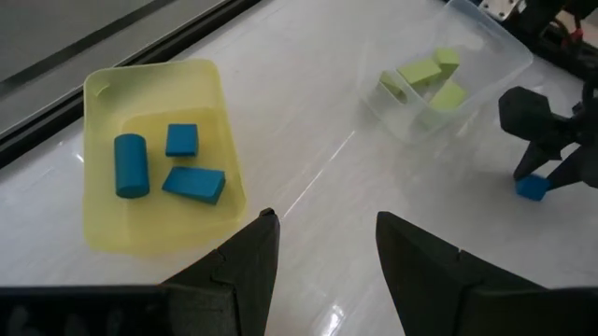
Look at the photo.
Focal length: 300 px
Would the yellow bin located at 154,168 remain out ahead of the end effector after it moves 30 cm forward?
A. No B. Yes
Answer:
A
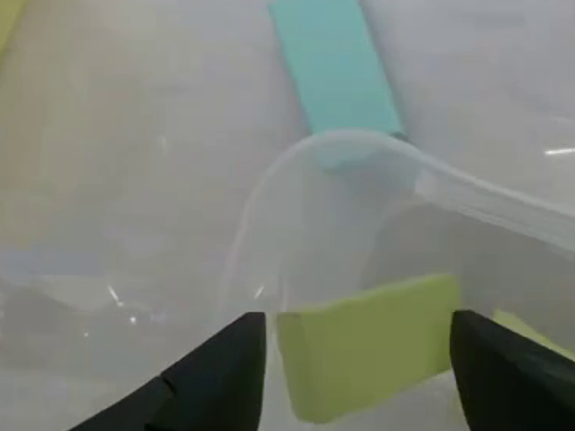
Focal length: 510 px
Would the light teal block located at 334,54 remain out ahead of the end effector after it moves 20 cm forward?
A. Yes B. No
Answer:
B
